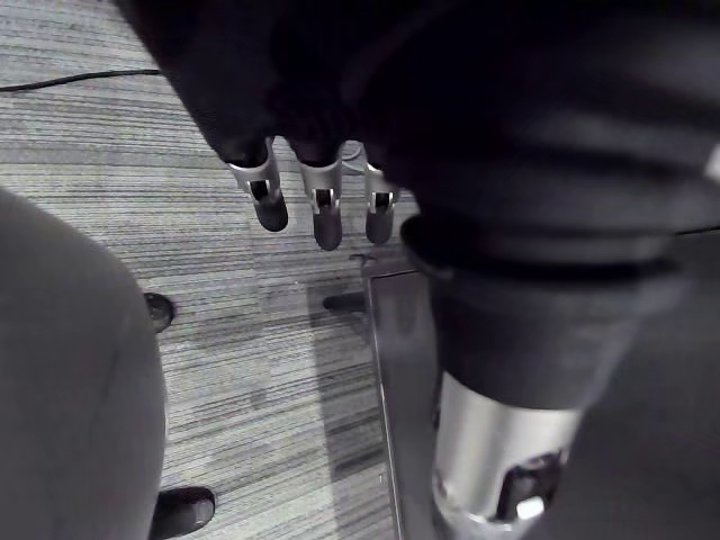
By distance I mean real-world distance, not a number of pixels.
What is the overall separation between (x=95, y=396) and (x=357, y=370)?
549 millimetres

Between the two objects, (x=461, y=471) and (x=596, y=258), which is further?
(x=461, y=471)

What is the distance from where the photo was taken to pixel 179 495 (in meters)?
0.523

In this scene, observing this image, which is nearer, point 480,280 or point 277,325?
point 480,280

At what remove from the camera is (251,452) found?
56.3 centimetres

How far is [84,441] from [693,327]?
0.860 ft

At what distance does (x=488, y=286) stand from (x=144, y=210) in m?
0.574

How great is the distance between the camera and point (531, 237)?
0.062 m

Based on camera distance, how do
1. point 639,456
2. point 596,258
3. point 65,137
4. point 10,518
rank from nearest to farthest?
point 596,258
point 10,518
point 639,456
point 65,137

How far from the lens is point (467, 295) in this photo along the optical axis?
0.231 ft

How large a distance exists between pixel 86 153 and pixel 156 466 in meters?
0.514

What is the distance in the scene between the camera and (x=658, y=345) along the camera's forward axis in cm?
18.9

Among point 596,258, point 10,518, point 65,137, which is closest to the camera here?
point 596,258

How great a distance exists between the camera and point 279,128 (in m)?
0.093

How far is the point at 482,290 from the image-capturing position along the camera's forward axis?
0.067 m

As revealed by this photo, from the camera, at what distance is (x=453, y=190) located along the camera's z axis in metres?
0.064

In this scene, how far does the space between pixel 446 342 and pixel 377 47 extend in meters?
0.063

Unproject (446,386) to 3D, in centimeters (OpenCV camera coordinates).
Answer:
(2.0, 2.7, 9.0)

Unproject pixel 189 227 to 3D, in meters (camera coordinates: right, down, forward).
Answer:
(-0.280, -0.083, 0.529)

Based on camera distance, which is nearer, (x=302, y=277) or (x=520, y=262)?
(x=520, y=262)

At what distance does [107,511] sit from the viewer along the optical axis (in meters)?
0.114

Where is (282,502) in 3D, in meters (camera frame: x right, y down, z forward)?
(-0.150, 0.372, 0.584)

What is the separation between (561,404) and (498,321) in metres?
0.024
